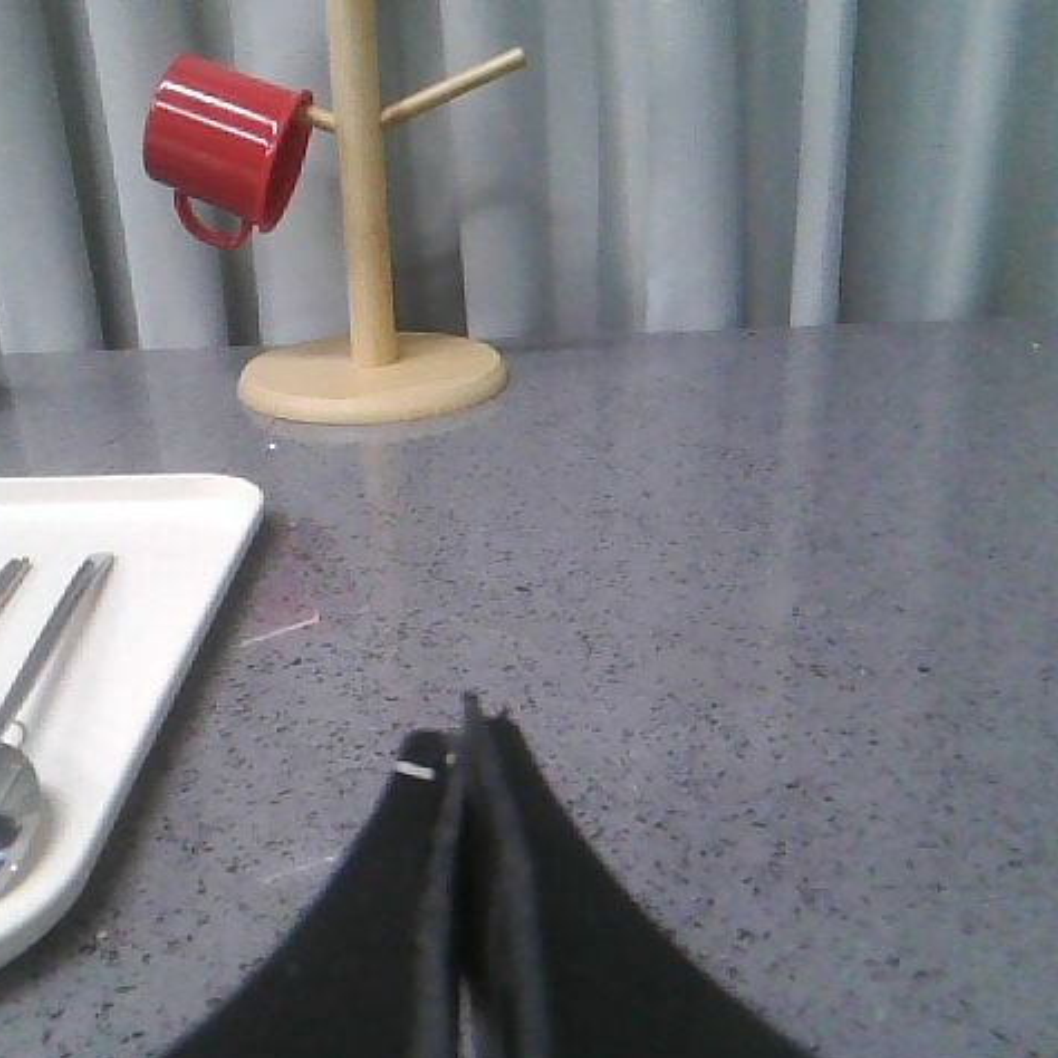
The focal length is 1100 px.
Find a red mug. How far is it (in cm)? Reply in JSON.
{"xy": [226, 132], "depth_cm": 53.5}
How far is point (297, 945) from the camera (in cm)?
7.5
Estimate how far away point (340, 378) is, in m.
0.587
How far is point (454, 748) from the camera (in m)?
0.110
